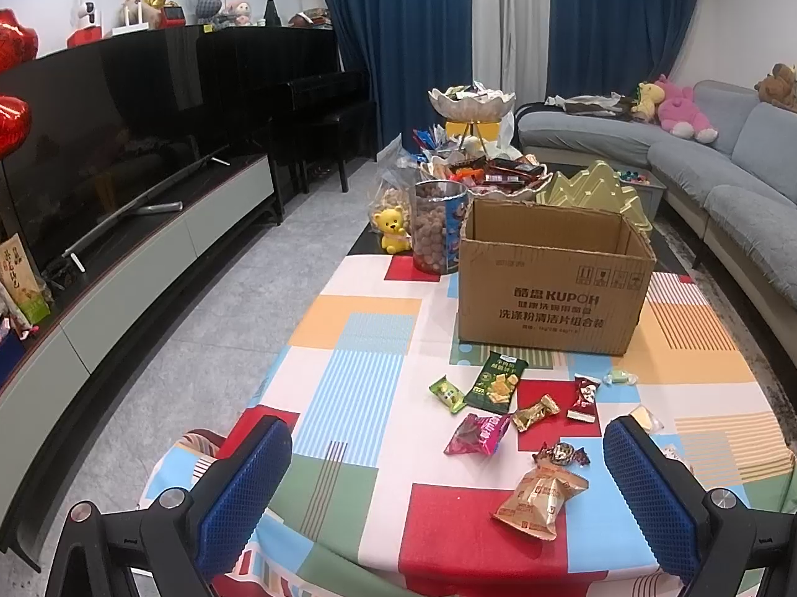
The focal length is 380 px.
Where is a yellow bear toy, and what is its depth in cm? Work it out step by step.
Location: (395, 239)
Opposite edges: (385, 209), (397, 252)
Size in the image = √((397 − 385)² + (252 − 209)²) = 45 px
Real size ≈ 8.4 cm
Distance from the camera = focal length × real size / size in the image = 380 × 8.4 / 45 = 70.9 cm
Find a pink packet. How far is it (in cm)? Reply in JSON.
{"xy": [477, 435], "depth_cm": 35.0}
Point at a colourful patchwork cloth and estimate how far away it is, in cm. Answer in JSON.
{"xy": [377, 544], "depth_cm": 29.5}
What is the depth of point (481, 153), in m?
0.87
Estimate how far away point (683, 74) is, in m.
2.14
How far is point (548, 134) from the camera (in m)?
1.89
